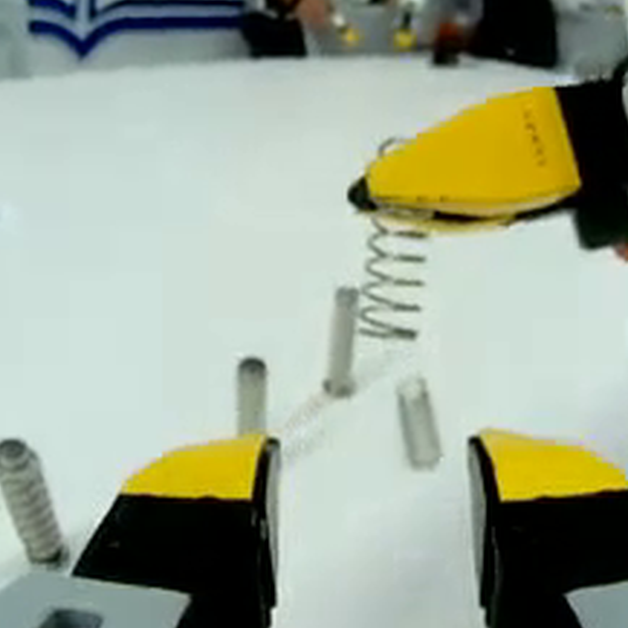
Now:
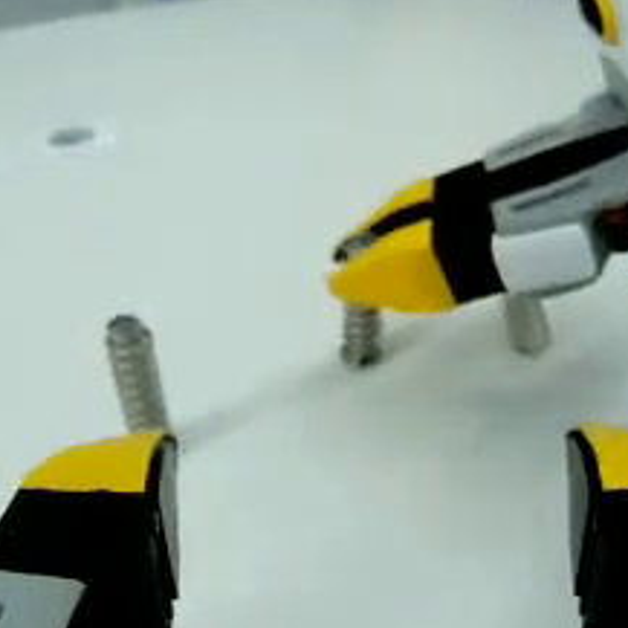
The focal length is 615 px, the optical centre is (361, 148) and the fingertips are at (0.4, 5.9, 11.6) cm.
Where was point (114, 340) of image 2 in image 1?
[2, 462]
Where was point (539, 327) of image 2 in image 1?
[429, 443]
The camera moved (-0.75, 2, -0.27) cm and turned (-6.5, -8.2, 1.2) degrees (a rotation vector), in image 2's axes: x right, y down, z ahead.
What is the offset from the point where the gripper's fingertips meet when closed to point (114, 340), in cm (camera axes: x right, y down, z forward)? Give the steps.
In image 1: (2, 462)
Lens distortion: too large to triangulate
Estimated depth ≈ 17.0 cm
Right of the camera ≈ -7.5 cm
Down from the camera ≈ 5.8 cm
From the fingertips = (right, down, depth) − fingertips = (-7.5, 5.8, 17.0) − (0.4, 5.9, 11.6) = (-7.9, -0.1, 5.4) cm
Between the fingers? no
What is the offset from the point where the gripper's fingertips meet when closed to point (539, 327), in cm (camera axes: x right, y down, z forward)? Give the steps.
In image 1: (429, 443)
Lens distortion: too large to triangulate
Estimated depth ≈ 25.8 cm
Right of the camera ≈ 8.0 cm
Down from the camera ≈ 8.0 cm
From the fingertips = (right, down, depth) − fingertips = (8.0, 8.0, 25.8) − (0.4, 5.9, 11.6) = (7.6, 2.1, 14.2) cm
Between the fingers? no
